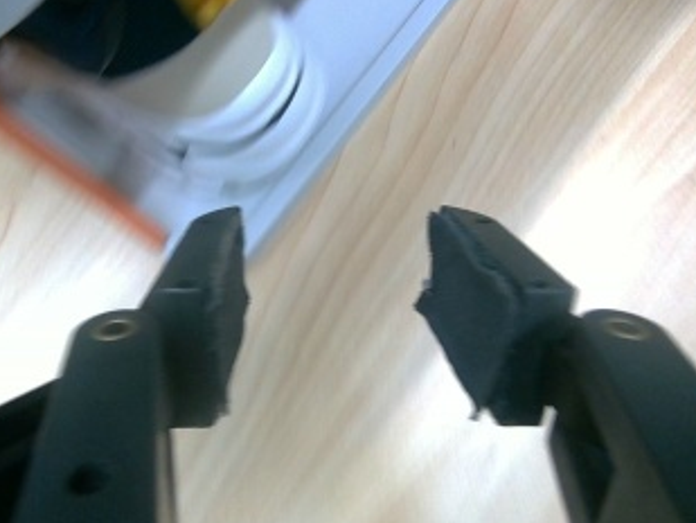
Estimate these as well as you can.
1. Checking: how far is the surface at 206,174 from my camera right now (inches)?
7.9 in
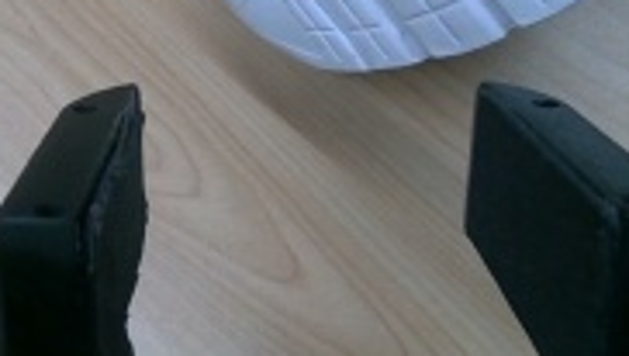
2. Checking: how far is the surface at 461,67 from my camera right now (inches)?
8.4 in
